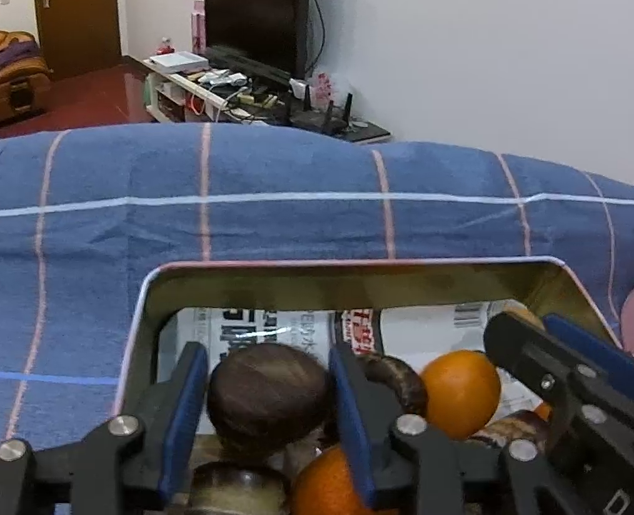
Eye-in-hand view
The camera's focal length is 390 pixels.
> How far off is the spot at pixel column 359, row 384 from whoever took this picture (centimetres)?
9.7
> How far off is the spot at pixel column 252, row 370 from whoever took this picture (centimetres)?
10.2
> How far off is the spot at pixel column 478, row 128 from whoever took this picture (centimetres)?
100.7
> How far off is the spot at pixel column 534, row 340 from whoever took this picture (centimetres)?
11.2
